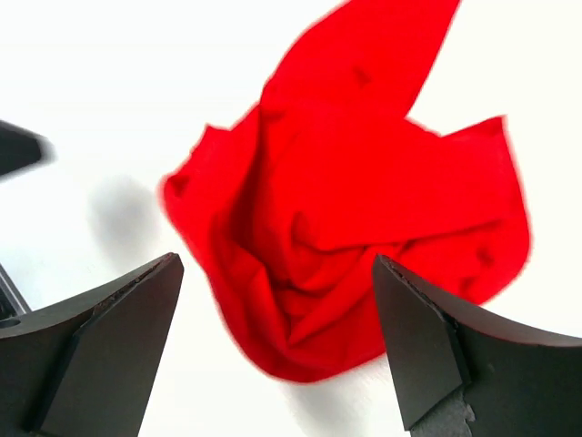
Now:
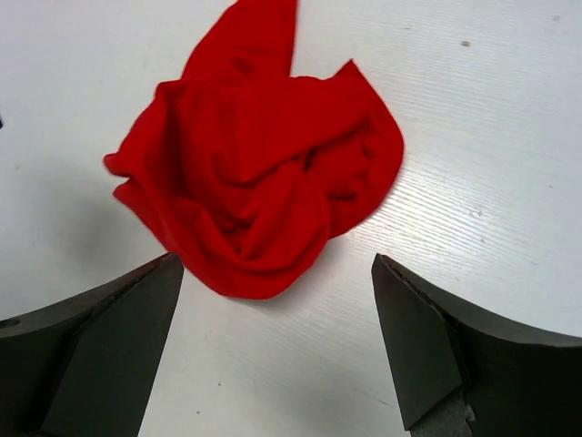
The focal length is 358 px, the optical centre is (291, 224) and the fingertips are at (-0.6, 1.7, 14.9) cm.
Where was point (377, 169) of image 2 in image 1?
[486, 279]
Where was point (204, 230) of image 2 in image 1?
[256, 295]
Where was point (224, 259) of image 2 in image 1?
[270, 332]
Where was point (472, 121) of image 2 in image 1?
out of view
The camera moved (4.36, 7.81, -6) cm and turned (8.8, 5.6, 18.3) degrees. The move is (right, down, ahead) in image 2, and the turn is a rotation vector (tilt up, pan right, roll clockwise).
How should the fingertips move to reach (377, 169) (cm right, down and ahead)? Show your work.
Same point in image 1: (486, 279)
Lens distortion: small
With the camera's turn undone = (486, 279) rotated by (-8.8, -5.6, -18.3) degrees = (462, 274)
Disparity in y = 274 − 169 = 105 px
Pixels from centre = 274 − 224 = 50 px
Depth = (focal length × move down − pixels from centre × move ahead) ÷ disparity = (358 × 7.81 − 50 × (-6)) ÷ 105 = (2795.98 − (-300)) ÷ 105 = 3095.98 ÷ 105 = 29.5 cm
Right of the camera = (x − centre x) × depth ÷ focal length = (377 − 291) × 29.5 ÷ 358 = 7.1 cm
Down from the camera = (y − centre y) × depth ÷ focal length = (169 − 224) × 29.5 ÷ 358 = -4.5 cm
From the fingertips = (right, down, depth) − fingertips = (7.1, -4.5, 29.5) − (-0.6, 1.7, 14.9) = (7.7, -6.2, 14.6) cm
Would closing now pinch that exact spot? no
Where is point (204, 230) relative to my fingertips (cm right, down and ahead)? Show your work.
Same point in image 1: (256, 295)
Lens distortion: small
With the camera's turn undone = (256, 295) rotated by (-8.8, -5.6, -18.3) degrees = (253, 368)
Disparity in y = 368 − 230 = 138 px
Pixels from centre = 368 − 224 = 144 px
Depth = (focal length × move down − pixels from centre × move ahead) ÷ disparity = (358 × 7.81 − 144 × (-6)) ÷ 138 = (2795.98 − (-864)) ÷ 138 = 3659.98 ÷ 138 = 26.5 cm
Right of the camera = (x − centre x) × depth ÷ focal length = (204 − 291) × 26.5 ÷ 358 = -6.4 cm
Down from the camera = (y − centre y) × depth ÷ focal length = (230 − 224) × 26.5 ÷ 358 = 0.4 cm
From the fingertips = (right, down, depth) − fingertips = (-6.4, 0.4, 26.5) − (-0.6, 1.7, 14.9) = (-5.8, -1.3, 11.6) cm
Would closing now pinch that exact spot? no
